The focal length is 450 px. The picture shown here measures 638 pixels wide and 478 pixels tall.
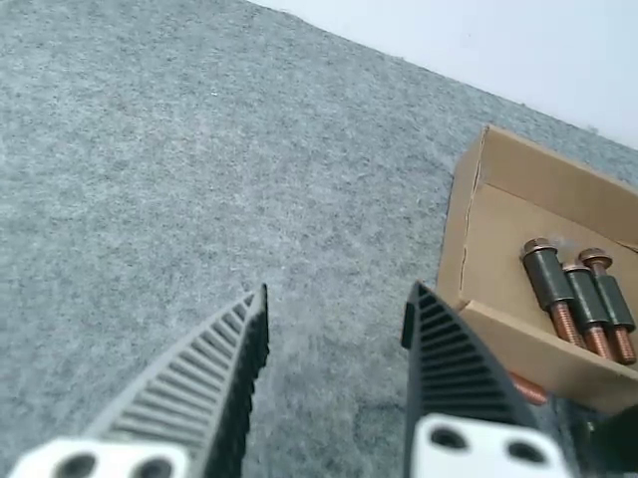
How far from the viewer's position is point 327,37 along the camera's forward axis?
1.368 feet

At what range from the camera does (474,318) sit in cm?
20.2

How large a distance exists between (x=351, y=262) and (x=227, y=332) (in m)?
0.151

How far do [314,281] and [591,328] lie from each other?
159mm

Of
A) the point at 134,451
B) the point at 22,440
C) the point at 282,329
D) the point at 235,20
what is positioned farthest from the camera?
the point at 235,20

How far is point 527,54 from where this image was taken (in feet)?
1.338

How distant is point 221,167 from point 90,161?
0.071m

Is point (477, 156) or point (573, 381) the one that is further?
point (477, 156)

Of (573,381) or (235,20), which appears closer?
(573,381)

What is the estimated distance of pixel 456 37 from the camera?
0.410 meters

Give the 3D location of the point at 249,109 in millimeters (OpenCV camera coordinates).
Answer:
(-49, -90, 317)

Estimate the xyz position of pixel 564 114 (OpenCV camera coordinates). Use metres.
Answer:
(0.240, -0.120, 0.440)

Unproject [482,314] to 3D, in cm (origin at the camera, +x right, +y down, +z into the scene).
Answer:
(7.2, 3.4, 19.8)

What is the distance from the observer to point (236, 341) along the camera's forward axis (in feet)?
0.335

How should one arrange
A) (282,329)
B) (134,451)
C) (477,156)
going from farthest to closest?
1. (477,156)
2. (282,329)
3. (134,451)

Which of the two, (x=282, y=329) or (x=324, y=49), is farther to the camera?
(x=324, y=49)

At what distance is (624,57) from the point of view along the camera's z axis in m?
0.392

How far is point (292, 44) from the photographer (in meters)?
0.391

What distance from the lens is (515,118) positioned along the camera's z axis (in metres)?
0.412

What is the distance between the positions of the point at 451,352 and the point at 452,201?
214mm

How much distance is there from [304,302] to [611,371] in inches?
5.57

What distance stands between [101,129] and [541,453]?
0.274 metres

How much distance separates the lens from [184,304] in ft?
0.685
